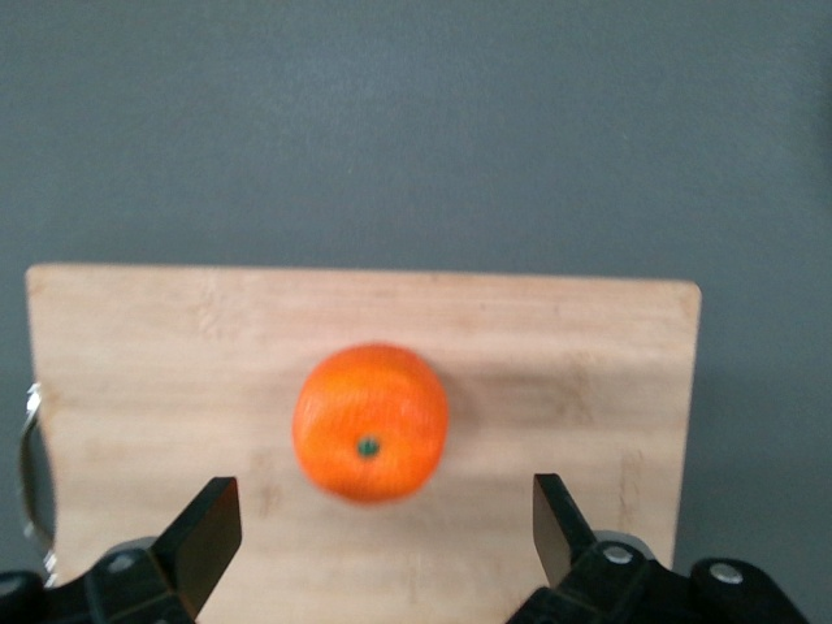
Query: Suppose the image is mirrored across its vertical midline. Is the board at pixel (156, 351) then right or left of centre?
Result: Right
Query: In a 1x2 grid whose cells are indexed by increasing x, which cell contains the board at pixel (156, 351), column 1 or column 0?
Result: Column 0
